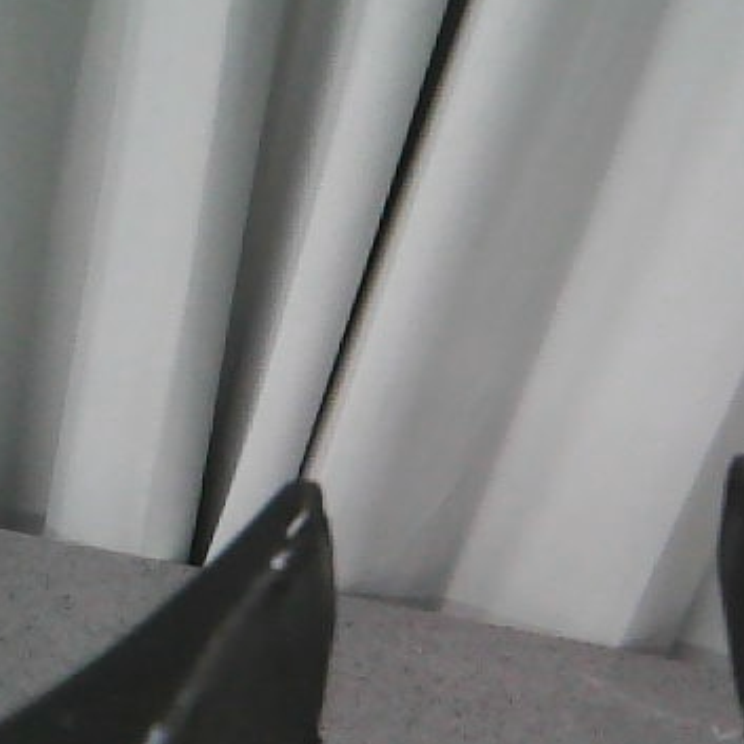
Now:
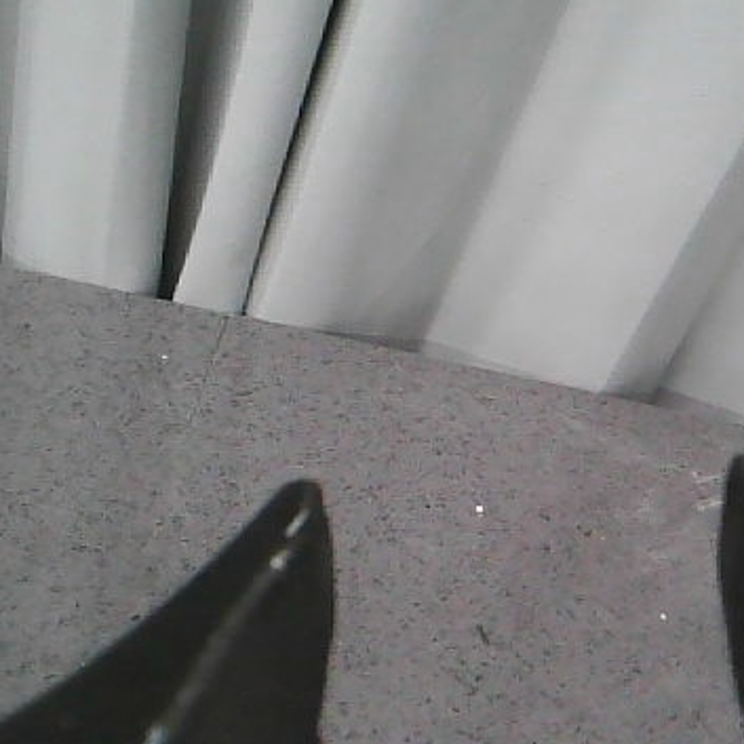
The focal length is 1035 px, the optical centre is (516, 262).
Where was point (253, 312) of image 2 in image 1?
hidden
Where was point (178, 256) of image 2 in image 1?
[209, 526]
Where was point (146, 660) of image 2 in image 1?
on the gripper
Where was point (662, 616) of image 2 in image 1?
out of view
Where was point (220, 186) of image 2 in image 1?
[252, 454]
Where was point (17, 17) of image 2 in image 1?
[80, 311]
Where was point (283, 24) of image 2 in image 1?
[313, 307]
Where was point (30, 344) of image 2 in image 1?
[69, 615]
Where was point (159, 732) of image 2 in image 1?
on the gripper
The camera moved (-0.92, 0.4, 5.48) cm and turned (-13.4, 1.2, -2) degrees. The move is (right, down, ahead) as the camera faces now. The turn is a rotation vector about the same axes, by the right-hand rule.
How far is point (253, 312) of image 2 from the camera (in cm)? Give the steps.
Same point in image 1: hidden, so can't triangulate
Depth ≈ 64.1 cm
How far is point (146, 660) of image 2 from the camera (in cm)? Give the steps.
Same point in image 1: it moves with the camera, so can't triangulate
Depth ≈ 7.7 cm
